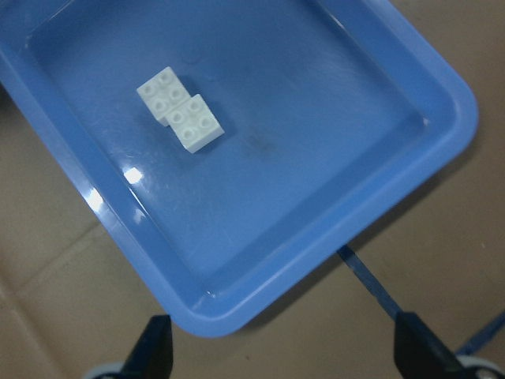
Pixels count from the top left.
The in-plane displacement between the gripper axis and the tray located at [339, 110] amounts to 55 millimeters to the right and 105 millimeters up.
To be in line with the block located at [163, 92], the fingertips should slide 83 millimeters to the left.
In the gripper's forward direction, the gap from the tips to the tray measures 143 millimeters.
